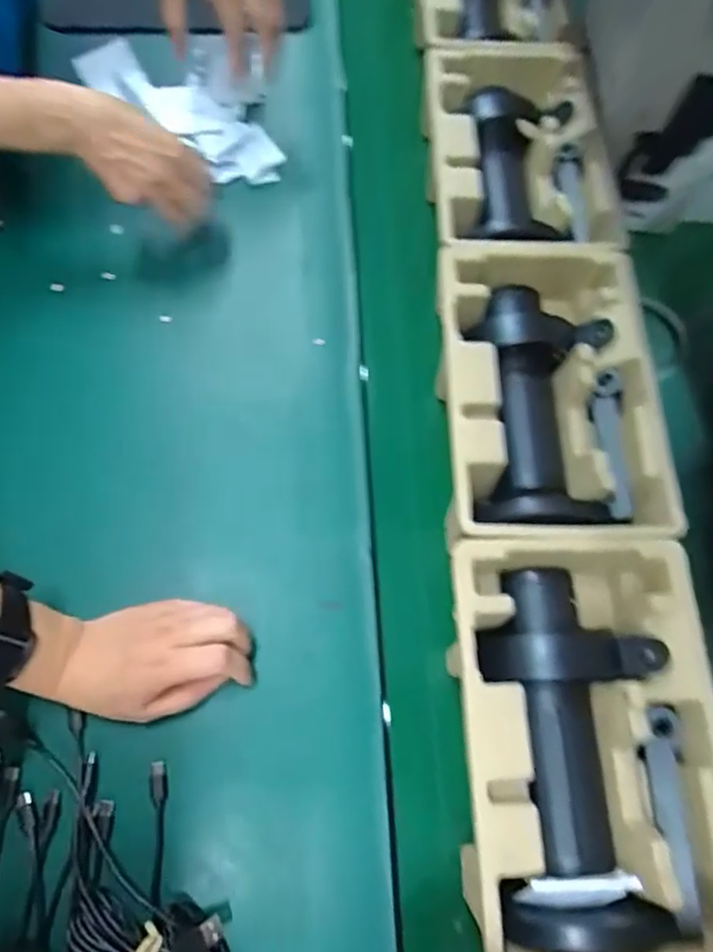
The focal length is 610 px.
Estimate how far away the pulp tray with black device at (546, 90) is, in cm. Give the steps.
Edge pixels: (557, 41), (557, 228)
Physical span ~ 16.3 cm
Apparent span = 228 - 41 = 187 px
Distance from the camera = focal length * physical span / apparent span = 610 * 16.3 / 187 = 53.2 cm
